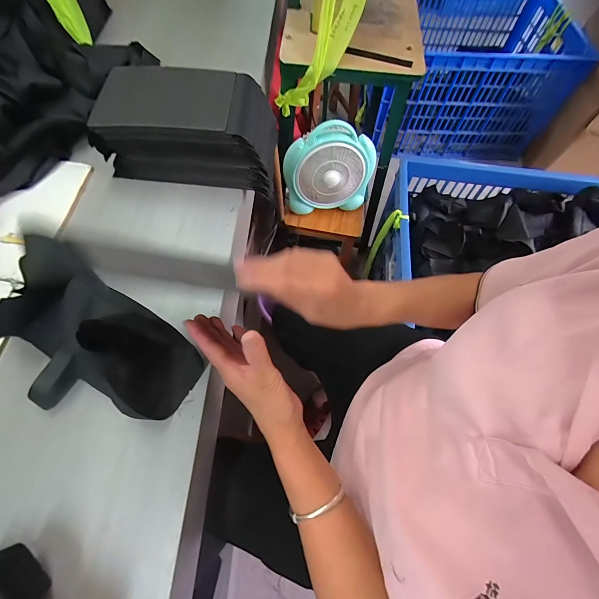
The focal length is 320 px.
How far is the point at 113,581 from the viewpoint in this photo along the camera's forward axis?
357 millimetres

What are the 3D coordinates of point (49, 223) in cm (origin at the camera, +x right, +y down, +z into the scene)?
(-43.2, -13.1, 55.1)

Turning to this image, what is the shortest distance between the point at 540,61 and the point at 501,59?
140 mm

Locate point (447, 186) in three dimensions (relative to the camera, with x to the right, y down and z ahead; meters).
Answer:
(0.475, -0.361, 1.021)

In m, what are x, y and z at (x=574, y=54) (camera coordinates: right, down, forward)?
(1.026, -0.913, 1.189)

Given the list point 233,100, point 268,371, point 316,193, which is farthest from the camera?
point 316,193

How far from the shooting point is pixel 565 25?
1329mm

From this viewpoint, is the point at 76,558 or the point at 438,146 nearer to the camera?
the point at 76,558

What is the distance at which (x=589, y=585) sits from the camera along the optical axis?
0.145m

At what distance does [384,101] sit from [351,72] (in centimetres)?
70.6

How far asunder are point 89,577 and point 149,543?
63mm

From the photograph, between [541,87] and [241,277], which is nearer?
[241,277]

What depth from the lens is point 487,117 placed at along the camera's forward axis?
4.584 ft

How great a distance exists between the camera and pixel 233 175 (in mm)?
559

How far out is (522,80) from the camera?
126.6 centimetres

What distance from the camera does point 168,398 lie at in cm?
40.9

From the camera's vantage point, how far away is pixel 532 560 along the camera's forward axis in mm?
165

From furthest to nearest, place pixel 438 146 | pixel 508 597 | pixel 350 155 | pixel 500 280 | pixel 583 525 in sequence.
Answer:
pixel 438 146, pixel 350 155, pixel 500 280, pixel 508 597, pixel 583 525

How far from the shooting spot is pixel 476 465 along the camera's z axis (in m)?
0.228

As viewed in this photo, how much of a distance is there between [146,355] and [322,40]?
73.9 cm

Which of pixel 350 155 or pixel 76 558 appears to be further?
pixel 350 155

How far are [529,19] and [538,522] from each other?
85.22 inches

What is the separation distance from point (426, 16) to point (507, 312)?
2.083 m
